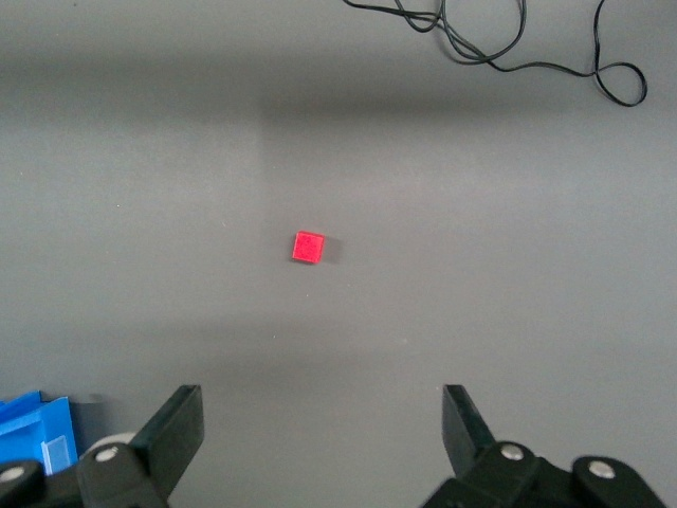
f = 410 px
Camera-to-point x=470, y=272 range? In cm, please. Return JSON.
Answer: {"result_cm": 59}
Check: point x=190, y=413 nearer than 6 cm to camera? Return JSON.
Answer: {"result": false}
Point x=266, y=94 — depth? In cm, please. Return JSON.
Answer: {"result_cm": 57}
Compare the depth of point x=172, y=441 and point x=83, y=239. Which is farther? Return JSON.
Answer: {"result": "point x=83, y=239"}
Compute the depth of point x=575, y=74 in camera coordinates. In cm, please. Return JSON.
Answer: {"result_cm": 55}
So how far away from us is point x=250, y=300 in this picture? In cm, please. Return JSON.
Answer: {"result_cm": 60}
